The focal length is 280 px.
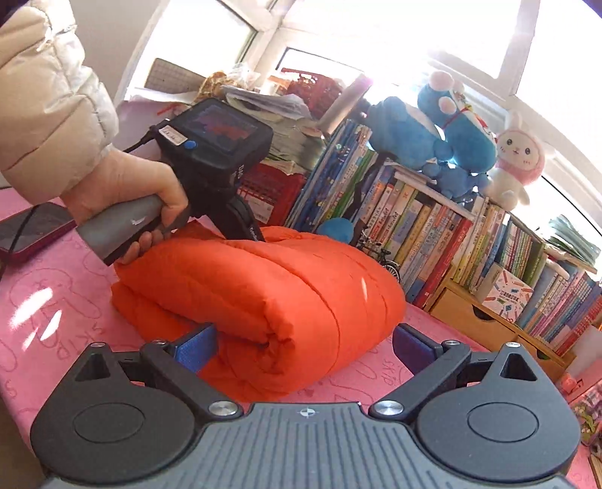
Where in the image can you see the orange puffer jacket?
[263, 297]

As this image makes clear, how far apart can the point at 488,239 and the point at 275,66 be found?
2.555 feet

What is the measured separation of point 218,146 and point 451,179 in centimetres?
49.9

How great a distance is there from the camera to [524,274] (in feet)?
1.766

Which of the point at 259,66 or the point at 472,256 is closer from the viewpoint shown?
the point at 472,256

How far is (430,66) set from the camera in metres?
0.560

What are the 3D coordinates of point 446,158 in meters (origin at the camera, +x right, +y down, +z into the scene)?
(0.299, -0.213, 0.521)

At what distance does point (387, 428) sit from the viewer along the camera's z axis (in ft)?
0.165

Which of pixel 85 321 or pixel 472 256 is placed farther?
pixel 472 256

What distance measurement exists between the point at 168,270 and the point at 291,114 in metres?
0.438

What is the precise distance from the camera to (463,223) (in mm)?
513

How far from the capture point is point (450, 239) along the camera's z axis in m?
0.547

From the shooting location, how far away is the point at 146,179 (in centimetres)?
16.2

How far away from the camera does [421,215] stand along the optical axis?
0.567 m

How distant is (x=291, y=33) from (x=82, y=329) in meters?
0.925

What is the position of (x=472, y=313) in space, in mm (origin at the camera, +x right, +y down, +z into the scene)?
(359, 120, 529)

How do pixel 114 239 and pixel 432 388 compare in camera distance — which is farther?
pixel 114 239

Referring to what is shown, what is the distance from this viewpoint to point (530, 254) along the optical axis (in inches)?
20.74
